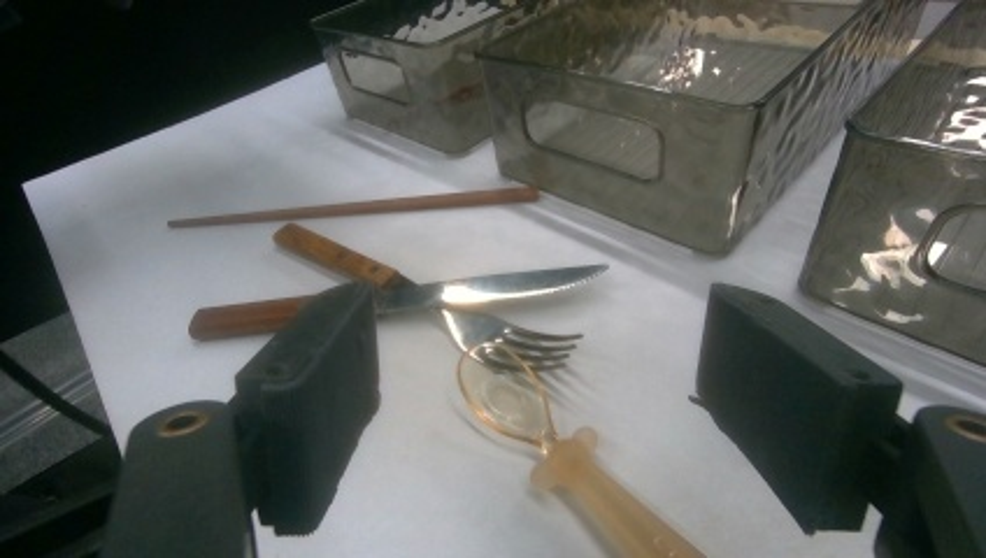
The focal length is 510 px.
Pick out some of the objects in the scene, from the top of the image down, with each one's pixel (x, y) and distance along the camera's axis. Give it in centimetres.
- clear gray plastic bin: [408, 68], 32.1 cm
- clear gray plastic bin: [680, 122], 20.5 cm
- clear gray plastic bin: [898, 242], 17.2 cm
- beige handled whisk: [517, 408], 19.7 cm

